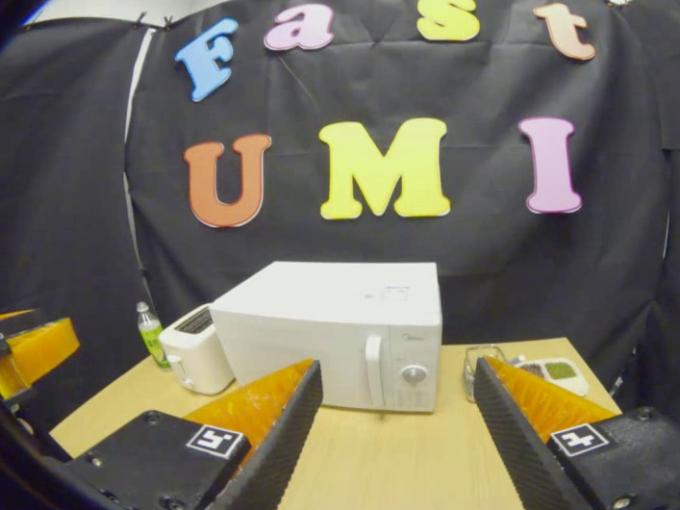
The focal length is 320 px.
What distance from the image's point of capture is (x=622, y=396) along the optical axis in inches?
27.14

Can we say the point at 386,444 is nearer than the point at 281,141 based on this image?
Yes

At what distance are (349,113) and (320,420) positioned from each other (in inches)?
34.36

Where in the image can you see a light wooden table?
[384, 488]

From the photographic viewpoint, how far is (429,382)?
471mm

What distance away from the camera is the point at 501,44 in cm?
61.7

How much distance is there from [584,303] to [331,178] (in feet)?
2.935

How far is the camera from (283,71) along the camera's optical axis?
2.496ft

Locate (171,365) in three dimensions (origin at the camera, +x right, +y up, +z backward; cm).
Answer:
(-37.7, -26.9, -55.9)

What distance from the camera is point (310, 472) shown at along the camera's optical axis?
0.386 m

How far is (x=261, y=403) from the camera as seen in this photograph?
107mm

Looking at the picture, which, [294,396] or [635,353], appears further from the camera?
[635,353]

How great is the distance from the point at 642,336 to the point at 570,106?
949 mm

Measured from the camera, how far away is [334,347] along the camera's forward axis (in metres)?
0.492

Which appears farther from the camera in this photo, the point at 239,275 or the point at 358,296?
the point at 239,275

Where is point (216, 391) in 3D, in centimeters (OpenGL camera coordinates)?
(-28.6, -34.0, -58.6)

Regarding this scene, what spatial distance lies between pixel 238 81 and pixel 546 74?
0.929m

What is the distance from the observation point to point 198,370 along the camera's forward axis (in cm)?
55.2
